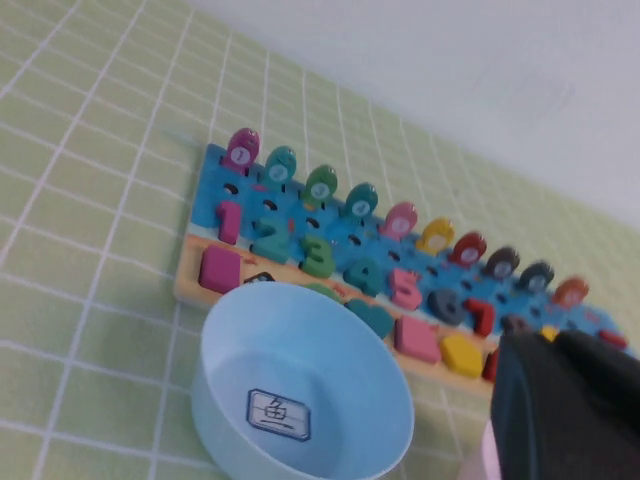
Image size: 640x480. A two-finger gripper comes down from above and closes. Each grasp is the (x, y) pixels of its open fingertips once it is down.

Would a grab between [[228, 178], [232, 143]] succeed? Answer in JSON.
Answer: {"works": true}

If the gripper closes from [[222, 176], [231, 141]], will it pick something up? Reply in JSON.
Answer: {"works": true}

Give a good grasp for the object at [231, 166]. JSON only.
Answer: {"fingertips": [[220, 148], [238, 175]]}

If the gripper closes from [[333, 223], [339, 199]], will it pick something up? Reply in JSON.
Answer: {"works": false, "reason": "slips"}

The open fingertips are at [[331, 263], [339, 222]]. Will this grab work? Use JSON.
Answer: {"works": false, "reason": "misses"}

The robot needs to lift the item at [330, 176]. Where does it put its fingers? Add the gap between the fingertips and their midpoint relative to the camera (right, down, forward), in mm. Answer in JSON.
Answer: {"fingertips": [[294, 187], [330, 208]], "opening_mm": 35, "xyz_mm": [-8, -40, 500]}

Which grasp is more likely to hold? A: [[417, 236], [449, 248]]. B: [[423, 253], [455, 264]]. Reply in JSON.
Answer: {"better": "A", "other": "misses"}

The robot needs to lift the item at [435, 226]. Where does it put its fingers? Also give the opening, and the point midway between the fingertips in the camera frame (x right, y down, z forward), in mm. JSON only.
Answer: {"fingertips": [[413, 229], [451, 255]], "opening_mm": 41, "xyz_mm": [98, -3, 540]}

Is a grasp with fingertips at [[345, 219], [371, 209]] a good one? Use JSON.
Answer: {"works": true}

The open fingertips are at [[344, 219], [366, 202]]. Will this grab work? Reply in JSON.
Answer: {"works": true}

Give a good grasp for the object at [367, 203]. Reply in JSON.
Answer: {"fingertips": [[332, 189], [377, 231]]}

